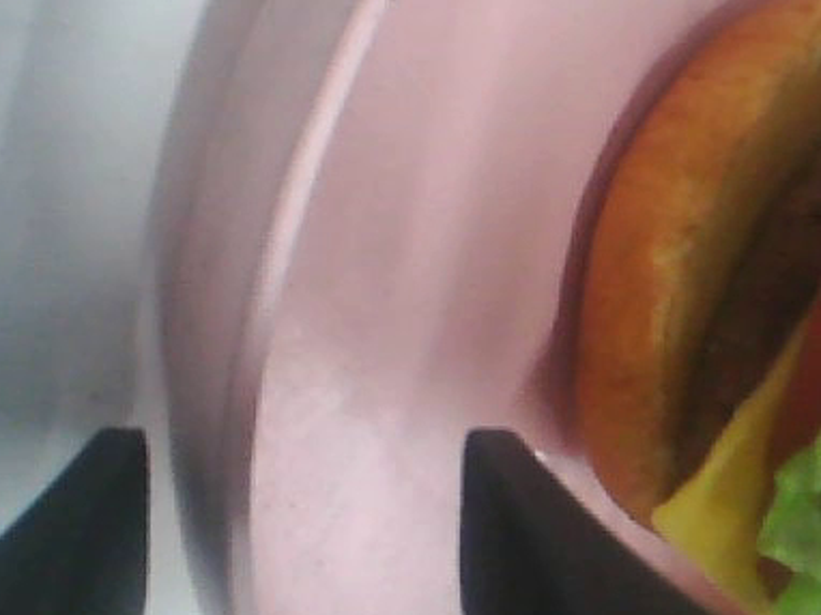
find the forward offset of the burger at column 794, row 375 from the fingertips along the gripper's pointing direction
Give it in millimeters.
28
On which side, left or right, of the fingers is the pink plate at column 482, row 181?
right
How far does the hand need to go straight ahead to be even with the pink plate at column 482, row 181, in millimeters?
53
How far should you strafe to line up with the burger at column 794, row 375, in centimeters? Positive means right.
6.7
